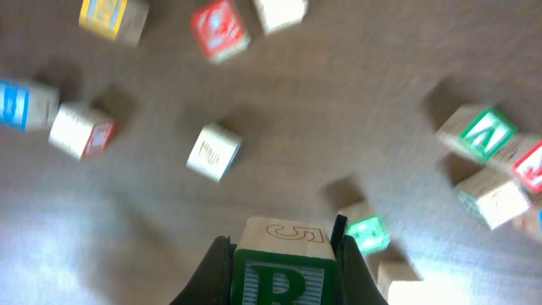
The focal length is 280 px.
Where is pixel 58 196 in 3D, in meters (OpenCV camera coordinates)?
(-0.208, 0.045, 0.269)

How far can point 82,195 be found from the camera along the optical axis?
0.876ft

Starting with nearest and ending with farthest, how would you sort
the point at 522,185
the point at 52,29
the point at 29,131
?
1. the point at 522,185
2. the point at 52,29
3. the point at 29,131

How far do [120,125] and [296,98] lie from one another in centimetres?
16.1

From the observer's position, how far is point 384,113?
232 millimetres

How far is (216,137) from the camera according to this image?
0.701 ft

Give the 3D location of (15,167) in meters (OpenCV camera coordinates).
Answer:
(-0.247, 0.015, 0.266)

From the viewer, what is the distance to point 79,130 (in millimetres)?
221

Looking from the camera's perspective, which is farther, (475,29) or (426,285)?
(426,285)

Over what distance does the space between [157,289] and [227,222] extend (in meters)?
0.109

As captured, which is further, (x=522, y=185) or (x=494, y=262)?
(x=494, y=262)

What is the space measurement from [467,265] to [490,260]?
0.020 metres

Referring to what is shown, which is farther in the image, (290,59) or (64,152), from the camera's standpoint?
(64,152)

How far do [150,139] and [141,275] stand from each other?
5.68 inches

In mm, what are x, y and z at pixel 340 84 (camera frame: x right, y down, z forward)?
(60, -56, 229)

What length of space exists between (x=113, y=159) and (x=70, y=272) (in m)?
0.138

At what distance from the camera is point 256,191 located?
0.253m

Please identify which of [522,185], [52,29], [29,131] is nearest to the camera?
[522,185]

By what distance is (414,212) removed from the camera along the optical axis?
247mm

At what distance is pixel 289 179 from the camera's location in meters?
0.249

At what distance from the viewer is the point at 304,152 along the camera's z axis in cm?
24.3

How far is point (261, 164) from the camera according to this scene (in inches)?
9.77

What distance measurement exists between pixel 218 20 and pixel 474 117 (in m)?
0.200
